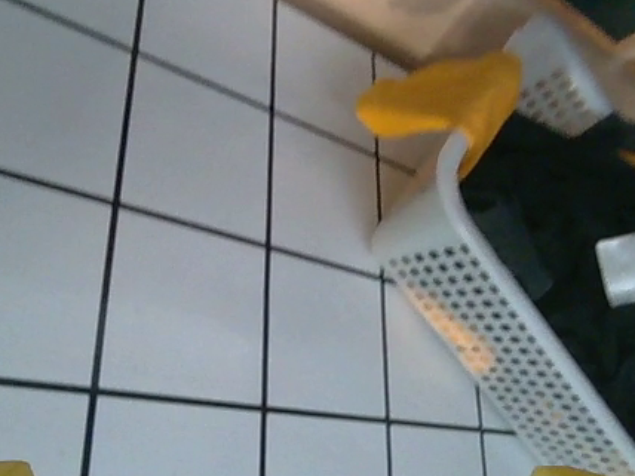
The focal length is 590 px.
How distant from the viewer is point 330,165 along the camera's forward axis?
0.429m

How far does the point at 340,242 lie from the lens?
411 millimetres

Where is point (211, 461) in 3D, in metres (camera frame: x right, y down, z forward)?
(-0.056, 0.118, 0.298)

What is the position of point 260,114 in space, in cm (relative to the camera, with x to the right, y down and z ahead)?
(-3.9, -8.2, 39.9)

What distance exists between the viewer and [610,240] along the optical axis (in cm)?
41.2

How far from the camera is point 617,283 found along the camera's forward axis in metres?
0.409

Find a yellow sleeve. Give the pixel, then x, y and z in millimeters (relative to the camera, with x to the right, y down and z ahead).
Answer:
[447, 97], at (78, -85, 368)

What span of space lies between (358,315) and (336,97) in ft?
0.554

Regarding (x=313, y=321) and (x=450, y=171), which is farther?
(x=313, y=321)

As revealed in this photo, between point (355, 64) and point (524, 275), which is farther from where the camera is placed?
point (355, 64)

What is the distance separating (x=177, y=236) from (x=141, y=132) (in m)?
0.064

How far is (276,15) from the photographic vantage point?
441 millimetres

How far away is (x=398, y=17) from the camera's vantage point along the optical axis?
49.5 cm

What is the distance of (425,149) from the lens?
509mm

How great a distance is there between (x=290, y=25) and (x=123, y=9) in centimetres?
13.4

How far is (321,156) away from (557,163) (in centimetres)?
18.0

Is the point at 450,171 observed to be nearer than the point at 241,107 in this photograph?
Yes

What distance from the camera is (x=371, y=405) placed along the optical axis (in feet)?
1.255
